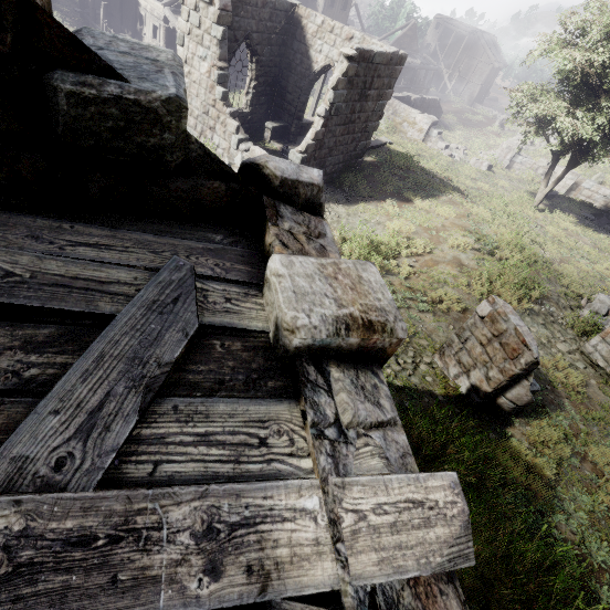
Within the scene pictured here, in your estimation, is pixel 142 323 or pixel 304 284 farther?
pixel 304 284

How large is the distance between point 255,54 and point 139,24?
16.9m

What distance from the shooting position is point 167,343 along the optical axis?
170cm

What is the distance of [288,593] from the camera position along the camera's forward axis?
126 centimetres

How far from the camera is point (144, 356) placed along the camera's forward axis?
1619 mm

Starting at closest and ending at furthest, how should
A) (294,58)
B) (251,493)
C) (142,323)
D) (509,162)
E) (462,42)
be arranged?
(251,493) → (142,323) → (294,58) → (509,162) → (462,42)

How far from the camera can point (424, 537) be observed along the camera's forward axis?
1579 mm

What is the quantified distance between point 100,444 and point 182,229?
5.19 ft

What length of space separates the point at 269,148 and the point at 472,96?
58.1 meters

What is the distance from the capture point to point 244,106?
650 inches

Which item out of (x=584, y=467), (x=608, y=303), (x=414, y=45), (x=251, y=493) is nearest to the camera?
(x=251, y=493)

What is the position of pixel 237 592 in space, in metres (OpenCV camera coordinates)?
(-0.23, 0.97, 1.21)

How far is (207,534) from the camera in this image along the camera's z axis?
127 cm

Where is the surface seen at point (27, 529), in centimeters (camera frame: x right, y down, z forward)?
(-87, 71, 109)

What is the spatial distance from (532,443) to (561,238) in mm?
15765

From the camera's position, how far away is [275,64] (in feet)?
52.9

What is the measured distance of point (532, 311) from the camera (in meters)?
10.0

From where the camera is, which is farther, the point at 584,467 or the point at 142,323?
the point at 584,467

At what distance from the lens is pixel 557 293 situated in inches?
430

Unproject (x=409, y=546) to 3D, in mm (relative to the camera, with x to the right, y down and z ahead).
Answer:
(432, 1009, 1530)

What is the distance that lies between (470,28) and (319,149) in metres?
61.7

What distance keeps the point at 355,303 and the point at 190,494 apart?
49.3 inches
